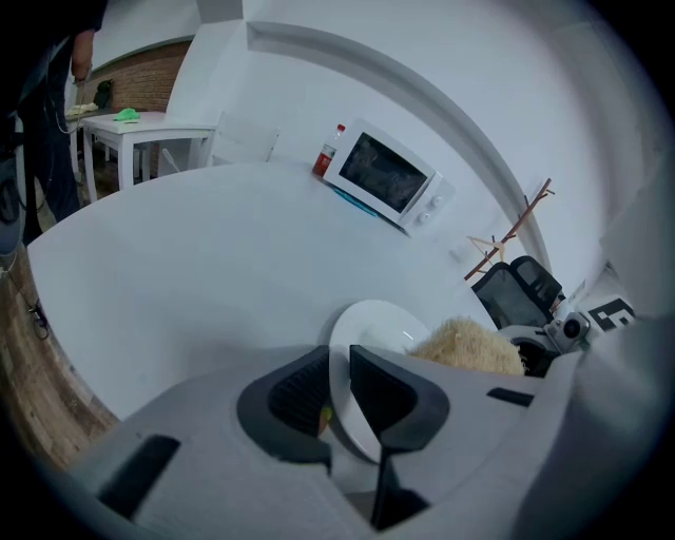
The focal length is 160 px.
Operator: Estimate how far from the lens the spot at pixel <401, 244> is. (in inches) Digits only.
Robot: 17.1
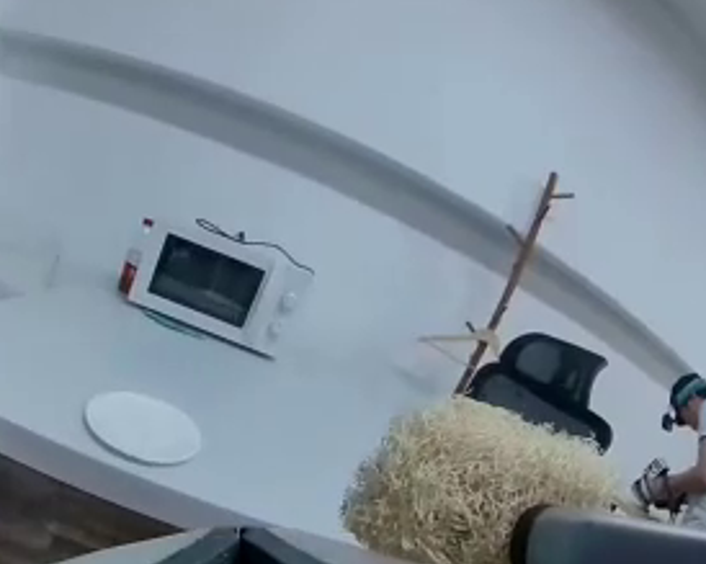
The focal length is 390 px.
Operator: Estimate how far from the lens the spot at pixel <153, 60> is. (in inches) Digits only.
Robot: 43.0
